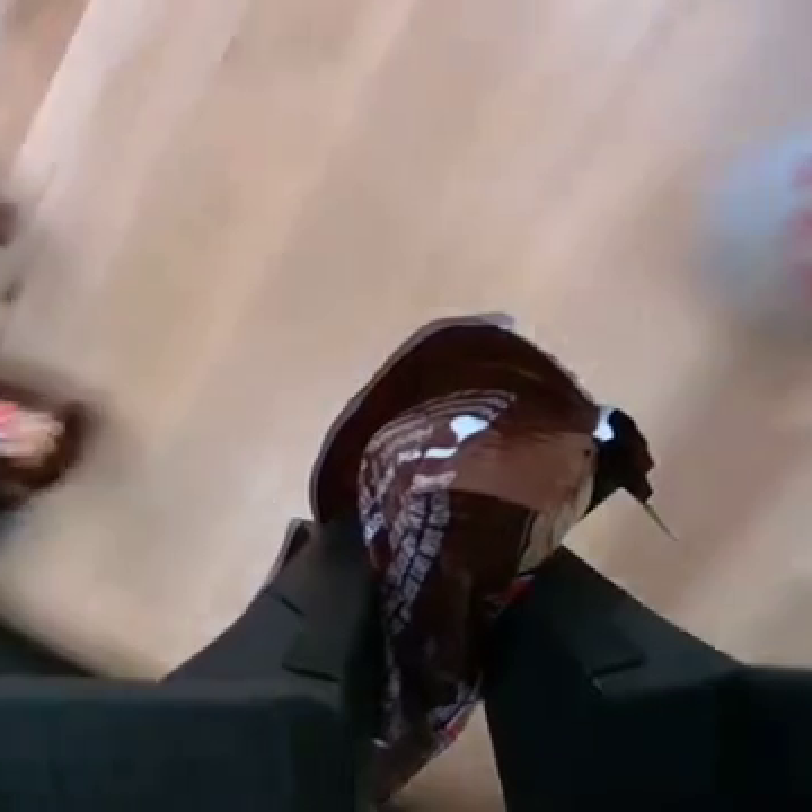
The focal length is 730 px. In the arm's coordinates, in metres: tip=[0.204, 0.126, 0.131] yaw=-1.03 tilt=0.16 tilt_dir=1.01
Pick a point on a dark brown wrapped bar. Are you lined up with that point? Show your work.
Dark brown wrapped bar: at (465, 508)
Where the gripper would land: (426, 539)
Error right in the picture ≈ 0.003 m
Error up in the picture ≈ 0.017 m
Picture right, in the arm's axes = (cos(yaw), sin(yaw)) = (cos(-1.03), sin(-1.03)) = (0.515, -0.857)
Picture up, in the arm's axes = (-sin(yaw), cos(yaw)) = (0.857, 0.515)
Move = error right × picture right + error up × picture up = 0.003 × (0.515, -0.857) + 0.017 × (0.857, 0.515) = (0.016, 0.006) m
New position = tip + move = (0.204, 0.126) + (0.016, 0.006) = (0.220, 0.132) m
Distance to move = √(0.016² + 0.006²) = 0.017 m
Lined up (within 0.02 m)? 0.017 < 0.02, so yes
